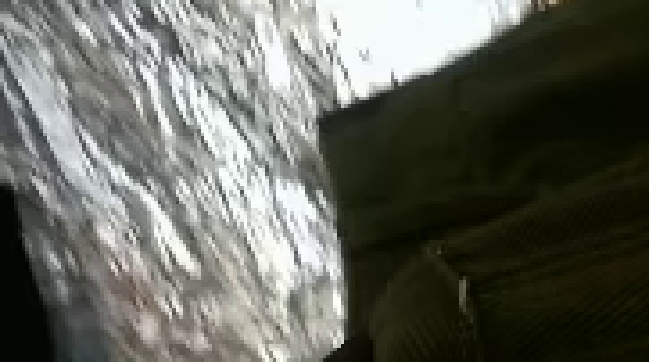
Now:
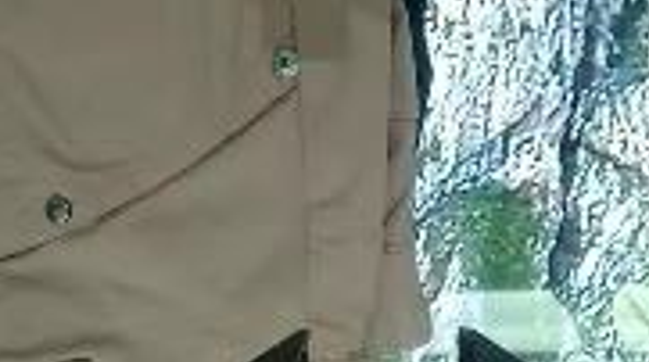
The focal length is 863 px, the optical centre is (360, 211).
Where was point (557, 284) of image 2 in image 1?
out of view
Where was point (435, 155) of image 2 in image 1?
out of view
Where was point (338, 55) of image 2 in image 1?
out of view
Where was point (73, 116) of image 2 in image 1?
out of view
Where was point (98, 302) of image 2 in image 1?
out of view
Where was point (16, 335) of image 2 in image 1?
out of view
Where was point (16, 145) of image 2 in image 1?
out of view
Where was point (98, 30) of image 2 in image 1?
out of view
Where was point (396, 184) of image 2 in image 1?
out of view
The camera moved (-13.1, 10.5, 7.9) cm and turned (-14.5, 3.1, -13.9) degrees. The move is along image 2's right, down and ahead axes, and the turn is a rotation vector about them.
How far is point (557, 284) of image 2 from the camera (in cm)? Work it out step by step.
In image 1: out of view, so can't triangulate
Depth ≈ 29.1 cm
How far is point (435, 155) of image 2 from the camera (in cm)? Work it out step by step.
In image 1: out of view, so can't triangulate
Depth ≈ 28.8 cm
